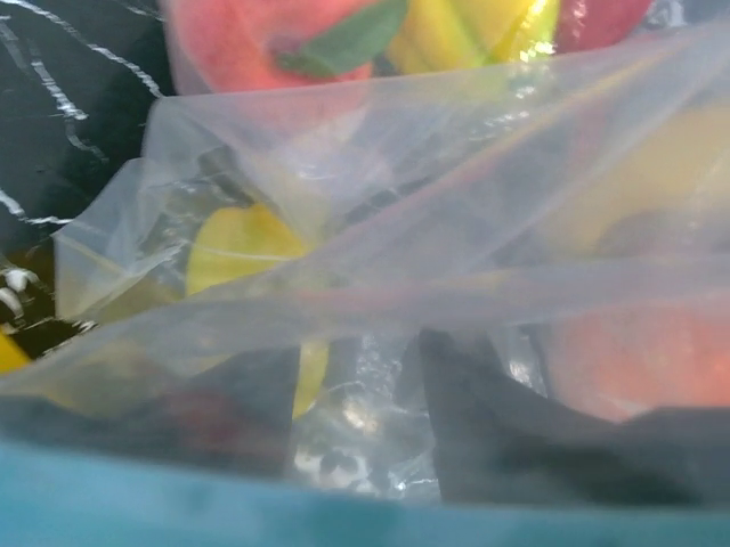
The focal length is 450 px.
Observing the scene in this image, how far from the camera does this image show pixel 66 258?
7.88 inches

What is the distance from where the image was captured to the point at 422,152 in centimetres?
12.4

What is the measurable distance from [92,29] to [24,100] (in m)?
0.042

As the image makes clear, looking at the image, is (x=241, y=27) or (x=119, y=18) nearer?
(x=241, y=27)

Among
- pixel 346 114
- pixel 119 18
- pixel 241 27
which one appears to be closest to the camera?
pixel 346 114

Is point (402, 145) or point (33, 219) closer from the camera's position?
point (402, 145)

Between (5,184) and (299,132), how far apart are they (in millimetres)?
156

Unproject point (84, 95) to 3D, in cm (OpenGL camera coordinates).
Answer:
(-12.2, 7.9, -19.1)

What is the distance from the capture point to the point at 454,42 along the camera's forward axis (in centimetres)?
14.9

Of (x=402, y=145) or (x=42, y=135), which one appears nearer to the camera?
(x=402, y=145)

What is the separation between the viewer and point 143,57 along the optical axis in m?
0.193

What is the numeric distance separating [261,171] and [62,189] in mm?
129

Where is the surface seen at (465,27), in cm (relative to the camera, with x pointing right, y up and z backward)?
(3.2, 8.1, -14.4)

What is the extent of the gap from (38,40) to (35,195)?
6.4 cm

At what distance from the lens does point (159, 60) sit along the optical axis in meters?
0.194

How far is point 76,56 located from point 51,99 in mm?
21

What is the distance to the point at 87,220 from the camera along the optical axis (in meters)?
0.200

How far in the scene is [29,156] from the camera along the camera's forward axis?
0.191 metres

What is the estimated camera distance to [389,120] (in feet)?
0.390

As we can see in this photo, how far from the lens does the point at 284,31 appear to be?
141 mm

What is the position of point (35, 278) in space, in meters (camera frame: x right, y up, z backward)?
(-0.150, 0.000, -0.200)

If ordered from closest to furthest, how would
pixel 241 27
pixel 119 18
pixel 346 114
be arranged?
1. pixel 346 114
2. pixel 241 27
3. pixel 119 18

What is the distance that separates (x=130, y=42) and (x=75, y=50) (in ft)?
0.073
